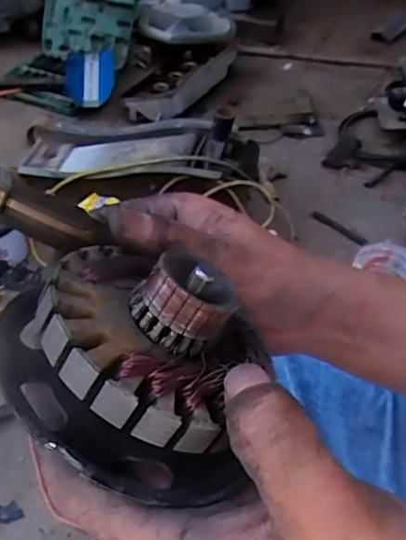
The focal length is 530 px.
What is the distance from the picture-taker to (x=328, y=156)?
4.320 feet

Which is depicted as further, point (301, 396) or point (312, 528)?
point (301, 396)

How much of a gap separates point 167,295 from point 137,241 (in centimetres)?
4.2

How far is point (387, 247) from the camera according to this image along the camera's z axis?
2.699ft

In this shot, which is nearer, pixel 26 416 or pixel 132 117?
pixel 26 416

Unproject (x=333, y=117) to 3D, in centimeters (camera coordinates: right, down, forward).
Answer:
(34.5, -40.2, 144.0)

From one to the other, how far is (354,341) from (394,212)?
98.2 centimetres

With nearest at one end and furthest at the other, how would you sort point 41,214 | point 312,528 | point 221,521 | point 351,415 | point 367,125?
point 312,528, point 221,521, point 41,214, point 351,415, point 367,125

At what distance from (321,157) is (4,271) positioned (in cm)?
79.8

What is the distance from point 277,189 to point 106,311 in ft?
3.499

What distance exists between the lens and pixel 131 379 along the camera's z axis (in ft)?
0.512

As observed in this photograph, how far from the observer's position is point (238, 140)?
1.107 m

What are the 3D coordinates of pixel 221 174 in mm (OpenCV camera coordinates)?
(36, -188, 1065)

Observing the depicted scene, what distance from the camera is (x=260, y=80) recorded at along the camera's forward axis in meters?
1.591

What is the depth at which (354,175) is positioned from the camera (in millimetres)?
1284

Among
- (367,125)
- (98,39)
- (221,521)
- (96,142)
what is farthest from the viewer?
(98,39)

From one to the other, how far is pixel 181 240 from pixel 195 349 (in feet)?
0.176

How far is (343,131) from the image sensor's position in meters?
1.401

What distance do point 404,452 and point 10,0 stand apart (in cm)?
174.9

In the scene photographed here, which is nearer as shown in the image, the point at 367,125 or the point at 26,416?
the point at 26,416

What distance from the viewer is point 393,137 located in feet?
4.328

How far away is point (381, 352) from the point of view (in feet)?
0.938

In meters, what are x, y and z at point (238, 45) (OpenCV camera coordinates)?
(0.107, -0.694, 1.674)
